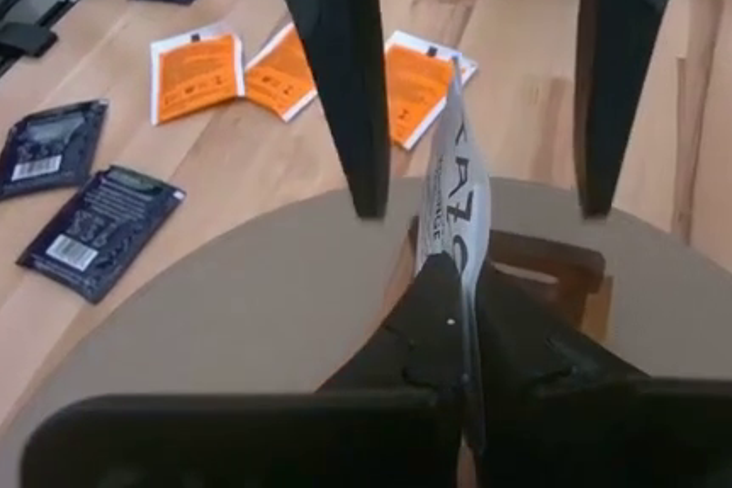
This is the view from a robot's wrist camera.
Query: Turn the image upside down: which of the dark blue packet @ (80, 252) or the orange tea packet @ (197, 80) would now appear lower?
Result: the orange tea packet
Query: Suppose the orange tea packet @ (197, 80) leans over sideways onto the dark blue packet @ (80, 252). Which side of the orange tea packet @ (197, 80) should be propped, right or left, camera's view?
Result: left
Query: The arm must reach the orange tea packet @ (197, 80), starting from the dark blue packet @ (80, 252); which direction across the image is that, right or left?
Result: right
